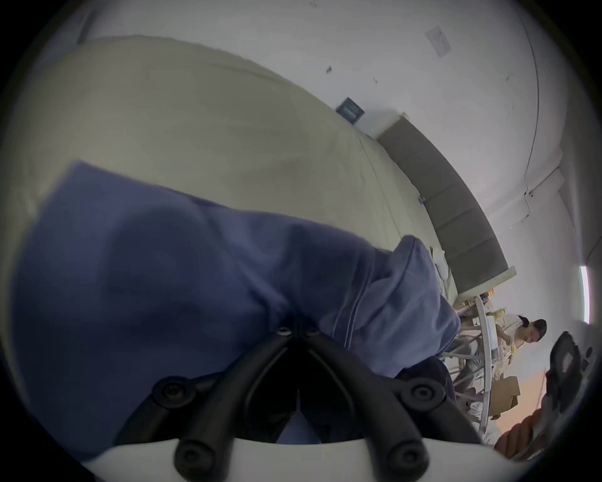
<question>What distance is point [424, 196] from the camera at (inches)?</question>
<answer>Around 28.6 in.</answer>
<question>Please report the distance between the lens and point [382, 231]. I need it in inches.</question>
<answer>Around 12.3 in.</answer>
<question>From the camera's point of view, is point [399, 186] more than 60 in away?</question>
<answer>no</answer>
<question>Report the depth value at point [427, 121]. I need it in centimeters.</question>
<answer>I'd say 100.7 cm.</answer>
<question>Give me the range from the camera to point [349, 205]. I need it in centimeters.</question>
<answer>The camera is 26.4 cm from point [349, 205].</answer>
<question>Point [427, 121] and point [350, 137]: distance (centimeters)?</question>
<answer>The distance is about 120.1 cm.</answer>
